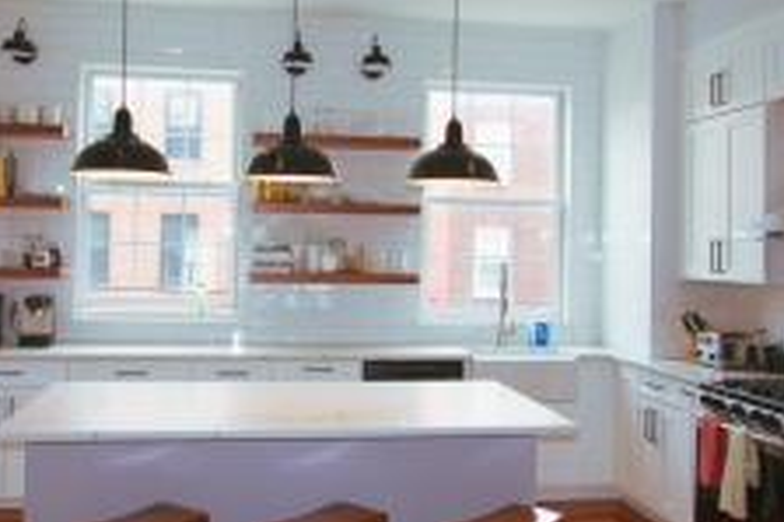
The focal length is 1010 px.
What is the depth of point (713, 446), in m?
4.38
